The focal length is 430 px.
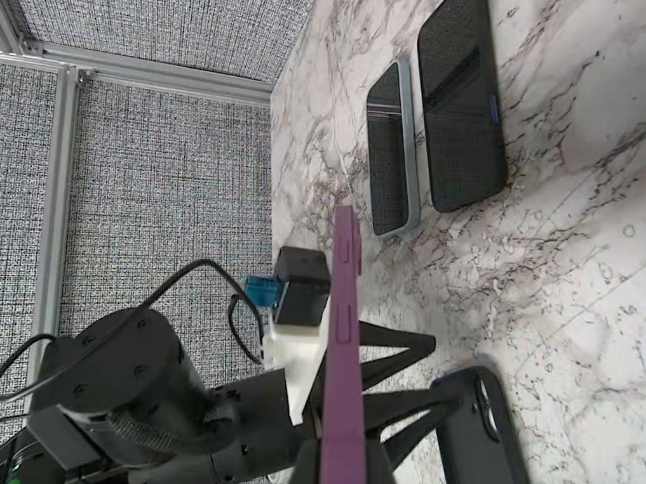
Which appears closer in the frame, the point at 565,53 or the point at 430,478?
the point at 565,53

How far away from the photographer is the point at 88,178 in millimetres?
837

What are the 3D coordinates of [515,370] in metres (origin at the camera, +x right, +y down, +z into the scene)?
(0.120, 0.074, 0.261)

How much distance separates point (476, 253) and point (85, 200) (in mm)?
776

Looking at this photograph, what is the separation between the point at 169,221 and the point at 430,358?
2.220 feet

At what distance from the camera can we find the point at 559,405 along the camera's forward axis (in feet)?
0.756

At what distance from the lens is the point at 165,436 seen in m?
0.226

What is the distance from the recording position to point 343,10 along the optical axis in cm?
54.4

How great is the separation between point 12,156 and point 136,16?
1.082 feet

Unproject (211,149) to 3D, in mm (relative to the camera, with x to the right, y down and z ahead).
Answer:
(-240, -189, 930)

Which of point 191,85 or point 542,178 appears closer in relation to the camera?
point 542,178

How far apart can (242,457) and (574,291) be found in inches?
8.24

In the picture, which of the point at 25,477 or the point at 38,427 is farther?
the point at 25,477

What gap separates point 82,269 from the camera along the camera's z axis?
811 millimetres

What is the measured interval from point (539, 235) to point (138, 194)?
31.38 inches

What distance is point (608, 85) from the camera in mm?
205

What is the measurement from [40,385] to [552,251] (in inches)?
10.69

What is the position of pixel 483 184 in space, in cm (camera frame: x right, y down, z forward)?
(10.6, -3.6, 27.4)

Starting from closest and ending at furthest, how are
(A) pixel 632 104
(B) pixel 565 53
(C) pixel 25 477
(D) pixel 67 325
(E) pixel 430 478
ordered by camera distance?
(A) pixel 632 104 → (B) pixel 565 53 → (C) pixel 25 477 → (E) pixel 430 478 → (D) pixel 67 325

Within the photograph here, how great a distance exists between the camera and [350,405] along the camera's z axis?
3.39 inches

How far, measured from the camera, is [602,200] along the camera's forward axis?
207 mm

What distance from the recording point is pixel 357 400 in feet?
0.287

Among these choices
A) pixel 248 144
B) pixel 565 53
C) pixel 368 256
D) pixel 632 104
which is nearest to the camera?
pixel 632 104
